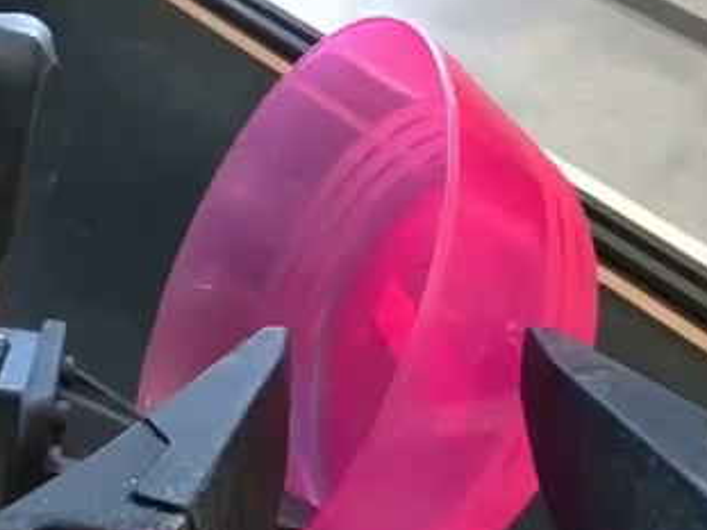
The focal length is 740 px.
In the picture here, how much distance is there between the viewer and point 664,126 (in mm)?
1471

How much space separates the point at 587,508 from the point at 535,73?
1.595 m

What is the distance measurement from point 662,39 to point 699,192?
15.85 inches

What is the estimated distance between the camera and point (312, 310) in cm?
19.3

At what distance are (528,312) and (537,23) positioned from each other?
1.671 m

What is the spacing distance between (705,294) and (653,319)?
2.6 centimetres

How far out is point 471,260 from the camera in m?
0.113

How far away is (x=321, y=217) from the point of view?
0.194 metres

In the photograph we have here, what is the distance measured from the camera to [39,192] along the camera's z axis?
44.2cm

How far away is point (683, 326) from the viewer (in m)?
0.347

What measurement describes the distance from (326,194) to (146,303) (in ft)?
0.750

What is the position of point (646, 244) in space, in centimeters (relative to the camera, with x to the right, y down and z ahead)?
(14.1, -1.0, 35.6)

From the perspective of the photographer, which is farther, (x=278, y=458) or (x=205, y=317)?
(x=205, y=317)

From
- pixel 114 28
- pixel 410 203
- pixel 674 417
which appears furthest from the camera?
pixel 114 28

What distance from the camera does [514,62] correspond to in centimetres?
159.9

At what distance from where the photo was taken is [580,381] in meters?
0.086

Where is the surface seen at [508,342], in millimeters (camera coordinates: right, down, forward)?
(25, 12, 119)

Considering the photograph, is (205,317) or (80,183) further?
(80,183)

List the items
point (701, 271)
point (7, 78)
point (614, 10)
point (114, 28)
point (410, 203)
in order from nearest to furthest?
point (7, 78), point (410, 203), point (701, 271), point (114, 28), point (614, 10)

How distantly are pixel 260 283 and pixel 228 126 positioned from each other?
0.909ft

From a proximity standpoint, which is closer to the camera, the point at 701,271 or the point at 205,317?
the point at 205,317

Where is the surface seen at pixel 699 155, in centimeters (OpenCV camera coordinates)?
(66.8, -21.1, 142.8)

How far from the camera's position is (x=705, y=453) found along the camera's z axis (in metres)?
0.068
